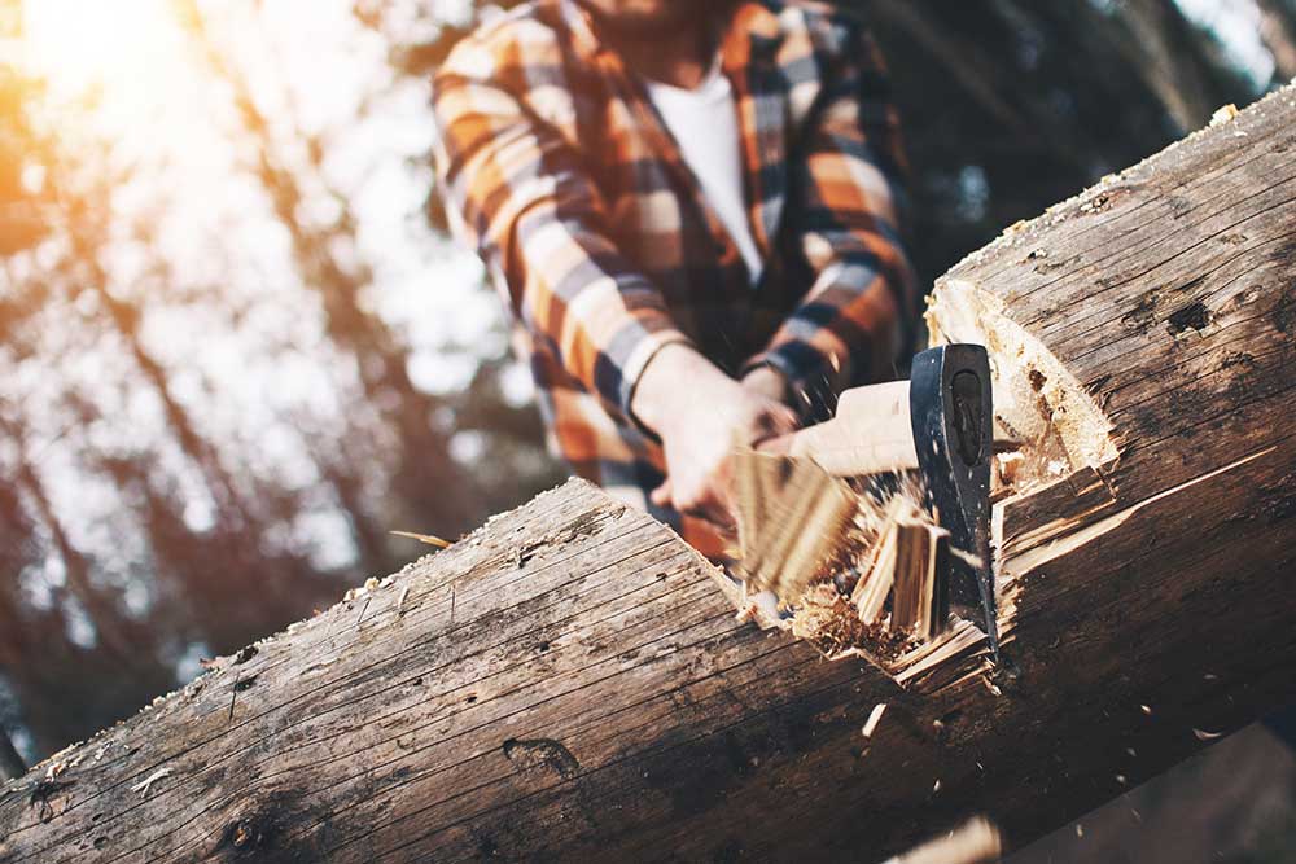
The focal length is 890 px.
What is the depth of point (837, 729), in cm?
52.0
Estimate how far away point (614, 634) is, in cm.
52.8
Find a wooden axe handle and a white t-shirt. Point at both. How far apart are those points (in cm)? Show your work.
Wooden axe handle: at (858, 434), depth ≈ 57.9 cm
White t-shirt: at (712, 150), depth ≈ 104.4 cm
Offset in the image plane ≈ 33.6 cm
Depth offset = 104.4 - 57.9 = 46.5 cm
Distance = √(offset in the image plane² + depth offset²) = √(33.6² + 46.5²) = 57.4 cm
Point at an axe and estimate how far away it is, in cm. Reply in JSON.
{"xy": [928, 448], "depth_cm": 52.1}
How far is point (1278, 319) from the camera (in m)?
0.54
